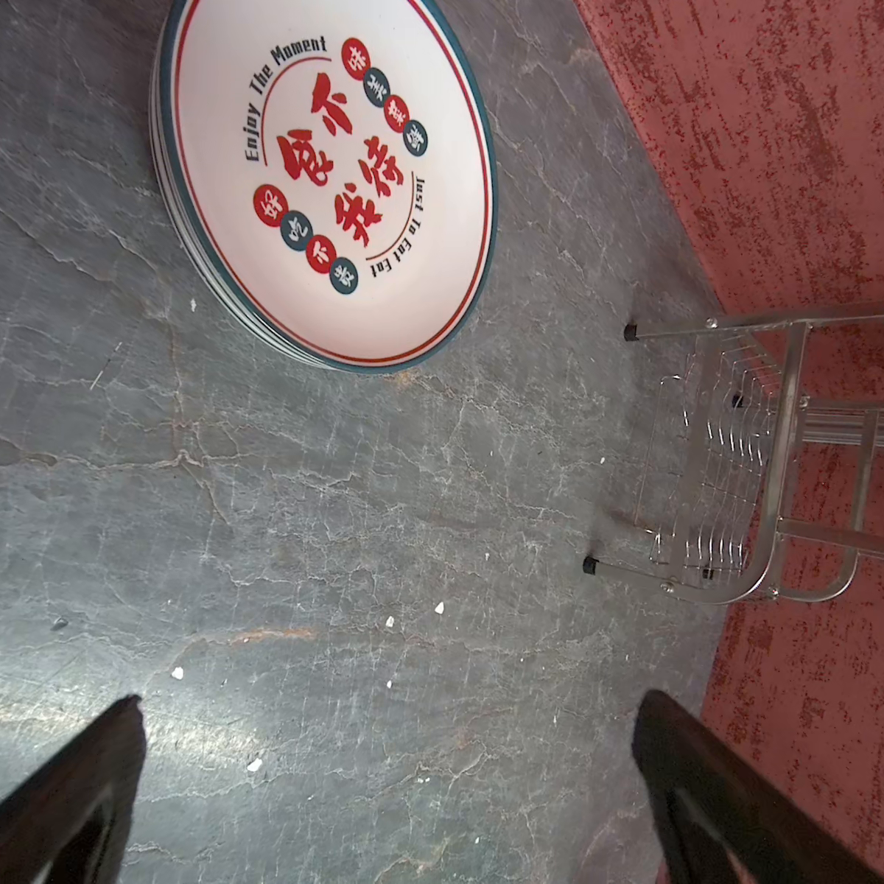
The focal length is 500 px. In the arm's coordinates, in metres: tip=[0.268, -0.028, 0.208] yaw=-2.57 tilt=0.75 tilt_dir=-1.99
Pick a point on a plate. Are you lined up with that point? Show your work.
Plate: pixel (319, 121)
Going straight down, the gripper lands at: (149, 518)
Offset right in the picture: about 0.082 m
Offset up in the picture: about 0.190 m
Picture right, in the arm's axes = (cos(yaw), sin(yaw)) = (cos(-2.57), sin(-2.57)) = (-0.841, -0.541)
Picture up, in the arm's axes = (-sin(yaw), cos(yaw)) = (0.541, -0.841)
Move = offset right * picture right + offset up * picture up = 0.082 * (-0.841, -0.541) + 0.190 * (0.541, -0.841) = (0.034, -0.204) m
New position = tip + move = (0.268, -0.028) + (0.034, -0.204) = (0.302, -0.232) m
Distance to move = sqrt(0.034^2 + (-0.204)^2) = 0.207 m
Lined up (within 0.02 m)? 0.207 >= 0.02, so no
